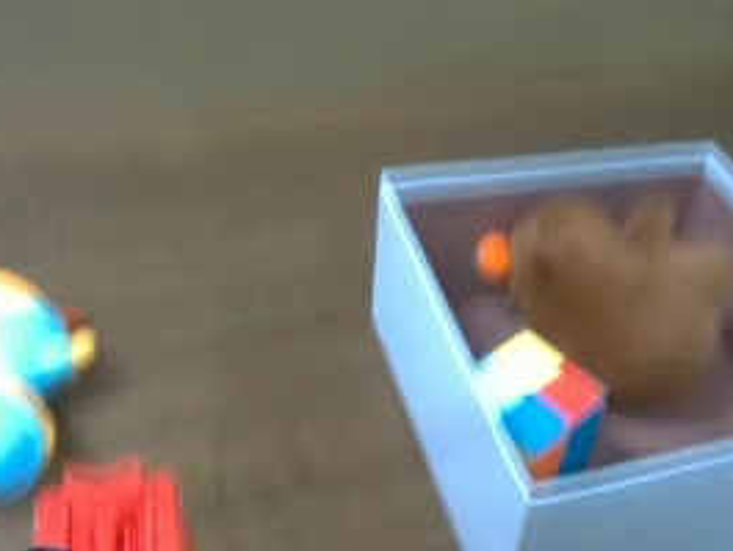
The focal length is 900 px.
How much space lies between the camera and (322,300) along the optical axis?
1.632 ft

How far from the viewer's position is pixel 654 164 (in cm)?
46.5

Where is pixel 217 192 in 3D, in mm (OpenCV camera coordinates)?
(-88, -50, 568)

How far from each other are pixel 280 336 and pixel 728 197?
247 millimetres

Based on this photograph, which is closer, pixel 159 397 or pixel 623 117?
pixel 159 397

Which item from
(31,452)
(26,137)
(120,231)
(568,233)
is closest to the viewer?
(31,452)

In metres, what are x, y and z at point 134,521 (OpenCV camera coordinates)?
(-0.075, 0.082, 0.314)

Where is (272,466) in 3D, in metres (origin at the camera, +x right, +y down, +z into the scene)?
(-0.040, 0.085, 0.413)

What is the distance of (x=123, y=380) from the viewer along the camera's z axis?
450mm

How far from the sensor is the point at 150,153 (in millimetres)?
595

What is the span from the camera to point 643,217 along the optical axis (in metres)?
0.434

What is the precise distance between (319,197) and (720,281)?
257 millimetres

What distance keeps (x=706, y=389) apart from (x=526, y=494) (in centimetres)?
20.3

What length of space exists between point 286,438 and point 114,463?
0.240 feet

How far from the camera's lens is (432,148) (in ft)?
2.032

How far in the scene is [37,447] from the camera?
38.9 centimetres

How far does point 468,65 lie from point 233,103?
17.8cm

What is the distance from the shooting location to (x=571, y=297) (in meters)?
0.424

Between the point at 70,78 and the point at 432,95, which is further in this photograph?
the point at 432,95

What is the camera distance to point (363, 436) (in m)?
0.428

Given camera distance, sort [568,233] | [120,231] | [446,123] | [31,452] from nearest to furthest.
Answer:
[31,452]
[568,233]
[120,231]
[446,123]

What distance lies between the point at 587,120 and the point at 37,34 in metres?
0.371

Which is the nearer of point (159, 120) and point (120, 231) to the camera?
point (120, 231)
